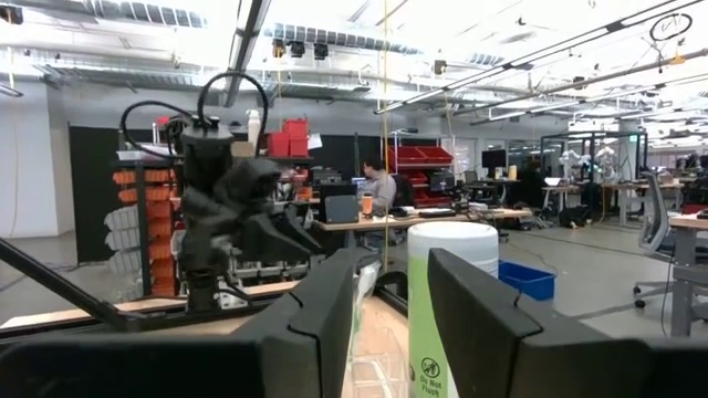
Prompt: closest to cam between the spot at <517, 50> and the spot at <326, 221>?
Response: The spot at <326, 221>

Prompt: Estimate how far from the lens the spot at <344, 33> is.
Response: 4.12 metres

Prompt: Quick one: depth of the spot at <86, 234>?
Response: 3.83 metres

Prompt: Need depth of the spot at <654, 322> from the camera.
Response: 2.53 metres

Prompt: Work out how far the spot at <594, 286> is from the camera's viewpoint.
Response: 3.22 metres

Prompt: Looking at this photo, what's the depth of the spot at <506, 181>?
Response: 5.07 metres

